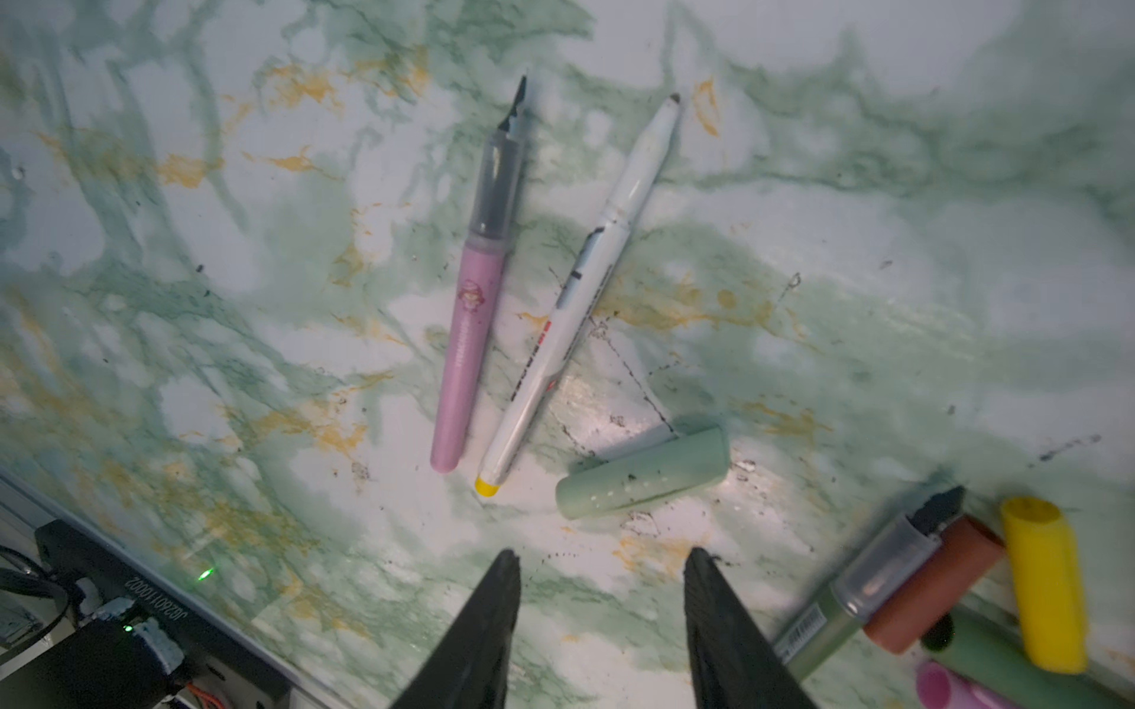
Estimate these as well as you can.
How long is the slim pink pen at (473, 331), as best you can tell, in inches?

roughly 4.7 inches

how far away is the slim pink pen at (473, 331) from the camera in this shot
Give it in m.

roughly 0.123 metres

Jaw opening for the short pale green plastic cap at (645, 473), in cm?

roughly 1.6 centimetres

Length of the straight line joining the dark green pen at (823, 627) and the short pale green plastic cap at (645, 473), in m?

roughly 0.069 metres

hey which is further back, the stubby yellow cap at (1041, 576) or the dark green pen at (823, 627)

the dark green pen

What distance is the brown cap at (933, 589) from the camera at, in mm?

roughly 106 millimetres

